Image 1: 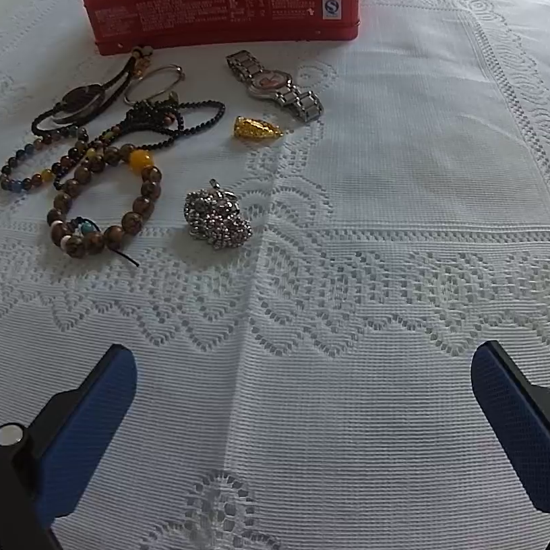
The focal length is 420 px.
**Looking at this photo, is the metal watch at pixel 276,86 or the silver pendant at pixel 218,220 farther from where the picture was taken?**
The metal watch.

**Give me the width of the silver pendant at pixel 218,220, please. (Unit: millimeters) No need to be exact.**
About 26 mm.

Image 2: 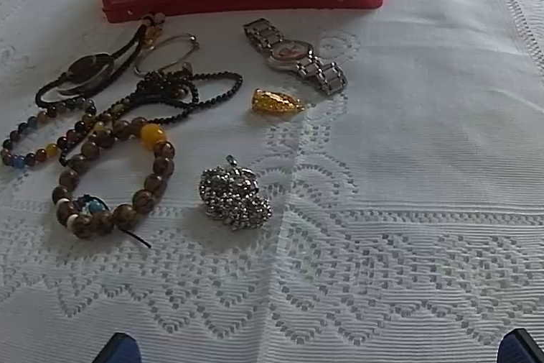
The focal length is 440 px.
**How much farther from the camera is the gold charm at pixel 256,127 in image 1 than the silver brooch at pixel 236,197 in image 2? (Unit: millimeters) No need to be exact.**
46 mm.

